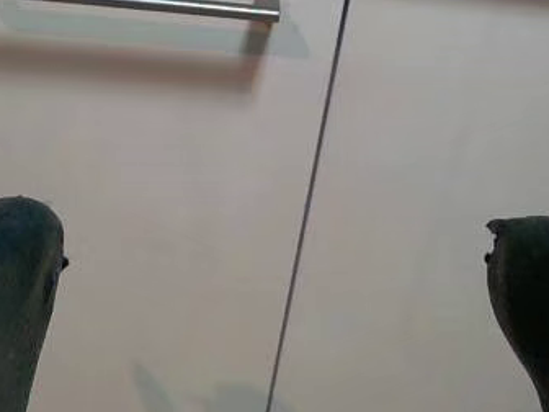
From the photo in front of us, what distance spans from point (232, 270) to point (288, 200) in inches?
3.28

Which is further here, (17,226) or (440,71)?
(440,71)

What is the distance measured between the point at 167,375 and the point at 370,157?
291 millimetres

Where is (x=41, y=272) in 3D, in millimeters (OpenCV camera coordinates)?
(-33, 10, 93)

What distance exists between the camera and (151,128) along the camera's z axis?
1.557 ft

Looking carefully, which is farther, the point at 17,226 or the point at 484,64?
the point at 484,64

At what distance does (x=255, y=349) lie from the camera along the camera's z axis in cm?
60.6

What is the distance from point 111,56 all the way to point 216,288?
0.22 metres

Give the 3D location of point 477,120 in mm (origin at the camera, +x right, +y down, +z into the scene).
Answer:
(144, -61, 480)

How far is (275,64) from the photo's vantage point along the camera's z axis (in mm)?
451

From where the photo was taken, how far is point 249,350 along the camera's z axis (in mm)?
607

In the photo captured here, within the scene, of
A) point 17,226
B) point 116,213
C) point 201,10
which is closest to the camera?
point 17,226

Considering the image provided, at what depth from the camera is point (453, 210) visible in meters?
0.52

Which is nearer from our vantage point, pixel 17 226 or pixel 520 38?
pixel 17 226

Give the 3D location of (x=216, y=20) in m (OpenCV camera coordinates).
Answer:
(-0.038, -0.121, 0.427)

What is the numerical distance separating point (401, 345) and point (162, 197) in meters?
0.26

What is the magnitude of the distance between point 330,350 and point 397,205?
0.16m

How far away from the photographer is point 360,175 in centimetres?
50.4

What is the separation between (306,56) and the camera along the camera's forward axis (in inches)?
17.66

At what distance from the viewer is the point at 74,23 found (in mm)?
425

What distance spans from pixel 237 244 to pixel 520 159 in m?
0.22

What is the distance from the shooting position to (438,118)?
47.9 centimetres

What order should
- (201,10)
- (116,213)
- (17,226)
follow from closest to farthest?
(17,226), (201,10), (116,213)
